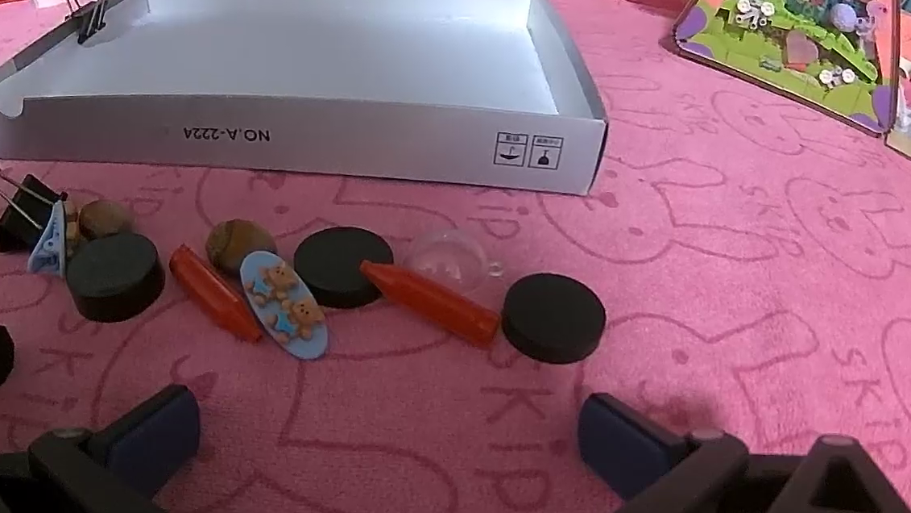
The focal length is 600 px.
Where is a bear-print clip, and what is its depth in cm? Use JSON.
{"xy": [287, 310], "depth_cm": 17.5}
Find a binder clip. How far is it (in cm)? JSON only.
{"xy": [27, 215], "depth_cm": 20.3}
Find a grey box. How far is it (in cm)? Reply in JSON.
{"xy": [358, 73], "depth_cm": 32.2}
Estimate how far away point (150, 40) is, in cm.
36.3
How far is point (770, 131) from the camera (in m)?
0.310
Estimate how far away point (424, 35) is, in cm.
37.4
